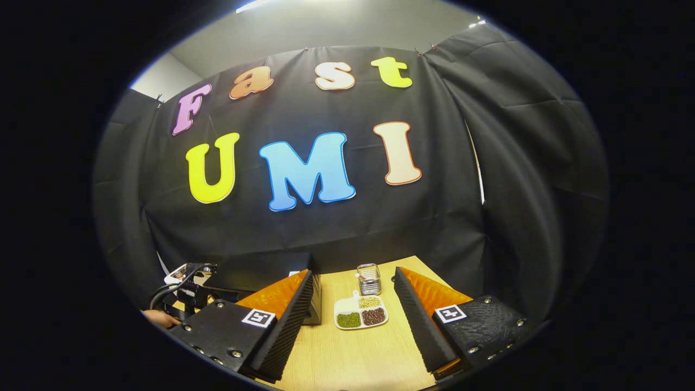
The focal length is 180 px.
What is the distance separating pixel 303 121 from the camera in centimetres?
61.5

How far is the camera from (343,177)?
0.658 metres

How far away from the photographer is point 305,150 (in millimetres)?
628

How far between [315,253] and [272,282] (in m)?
0.317

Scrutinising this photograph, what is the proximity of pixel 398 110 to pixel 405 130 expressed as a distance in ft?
0.374

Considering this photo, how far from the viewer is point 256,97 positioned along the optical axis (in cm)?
56.6

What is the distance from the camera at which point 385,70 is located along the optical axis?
0.643 meters

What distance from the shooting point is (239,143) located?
0.579 meters

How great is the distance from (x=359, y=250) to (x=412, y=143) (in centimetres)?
56.9

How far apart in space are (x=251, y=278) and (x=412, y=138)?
2.750 ft

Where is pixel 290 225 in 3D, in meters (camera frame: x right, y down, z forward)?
(-0.232, 0.117, 0.656)

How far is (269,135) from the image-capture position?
23.59 inches

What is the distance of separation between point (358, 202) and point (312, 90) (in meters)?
0.591

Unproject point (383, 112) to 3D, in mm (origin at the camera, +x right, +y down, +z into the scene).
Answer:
(146, -426, 655)

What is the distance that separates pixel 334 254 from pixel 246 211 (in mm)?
424

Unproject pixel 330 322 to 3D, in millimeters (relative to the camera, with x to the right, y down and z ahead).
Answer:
(-58, 427, 403)

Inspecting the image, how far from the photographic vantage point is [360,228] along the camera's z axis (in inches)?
27.49

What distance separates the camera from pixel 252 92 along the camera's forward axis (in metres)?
0.559
